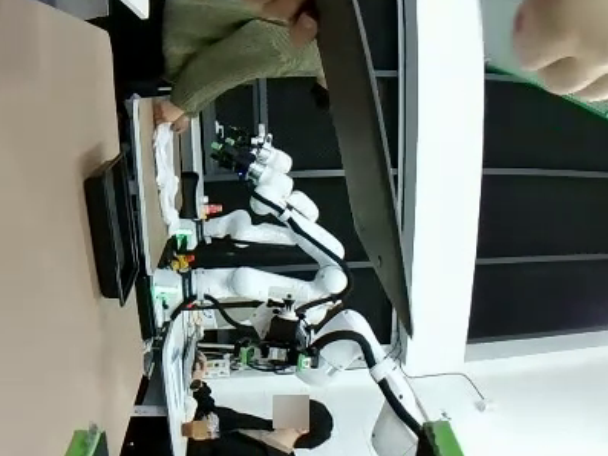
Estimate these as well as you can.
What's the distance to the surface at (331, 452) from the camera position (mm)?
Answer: 4194 mm.
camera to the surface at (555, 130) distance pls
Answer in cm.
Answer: 500.4 cm.
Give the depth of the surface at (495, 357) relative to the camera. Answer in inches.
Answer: 214.0 in.
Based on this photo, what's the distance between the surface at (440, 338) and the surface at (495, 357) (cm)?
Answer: 73.3 cm.
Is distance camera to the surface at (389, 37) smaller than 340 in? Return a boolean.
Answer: True
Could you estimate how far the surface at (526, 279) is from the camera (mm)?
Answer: 5430 mm.
